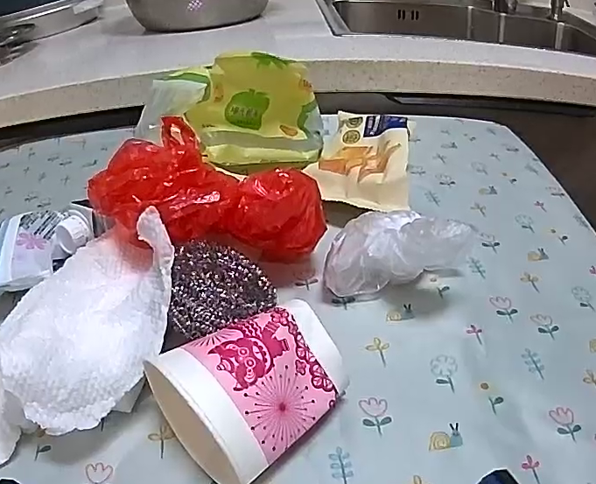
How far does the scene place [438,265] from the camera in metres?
0.314

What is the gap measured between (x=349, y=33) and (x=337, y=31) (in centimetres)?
2.0

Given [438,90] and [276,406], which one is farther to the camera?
[438,90]

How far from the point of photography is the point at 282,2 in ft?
3.035

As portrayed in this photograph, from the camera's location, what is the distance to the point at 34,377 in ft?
0.789

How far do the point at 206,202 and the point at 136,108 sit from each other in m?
0.363

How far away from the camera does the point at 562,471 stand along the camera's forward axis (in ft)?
0.781

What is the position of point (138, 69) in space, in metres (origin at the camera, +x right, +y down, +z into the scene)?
(-0.185, -0.212, 0.606)

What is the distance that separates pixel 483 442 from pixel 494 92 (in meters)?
0.480

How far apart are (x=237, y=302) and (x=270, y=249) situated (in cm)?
5.7

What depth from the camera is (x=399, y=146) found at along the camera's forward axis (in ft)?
1.377

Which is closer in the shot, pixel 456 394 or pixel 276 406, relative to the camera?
pixel 276 406

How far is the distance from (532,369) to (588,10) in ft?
3.788

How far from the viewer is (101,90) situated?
59.3 centimetres

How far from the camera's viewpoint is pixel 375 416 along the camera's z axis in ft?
0.903

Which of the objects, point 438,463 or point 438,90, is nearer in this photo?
point 438,463

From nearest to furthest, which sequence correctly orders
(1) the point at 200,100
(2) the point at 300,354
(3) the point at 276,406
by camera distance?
(3) the point at 276,406 → (2) the point at 300,354 → (1) the point at 200,100

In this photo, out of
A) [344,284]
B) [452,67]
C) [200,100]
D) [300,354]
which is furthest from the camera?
[452,67]

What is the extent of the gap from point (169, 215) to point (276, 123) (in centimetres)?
21.5

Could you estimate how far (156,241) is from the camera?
0.287m

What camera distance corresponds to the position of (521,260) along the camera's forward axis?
1.268ft

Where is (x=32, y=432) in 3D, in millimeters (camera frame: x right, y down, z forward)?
(-153, 107, 270)

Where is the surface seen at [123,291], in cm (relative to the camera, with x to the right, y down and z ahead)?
(-10.4, 2.8, 31.1)
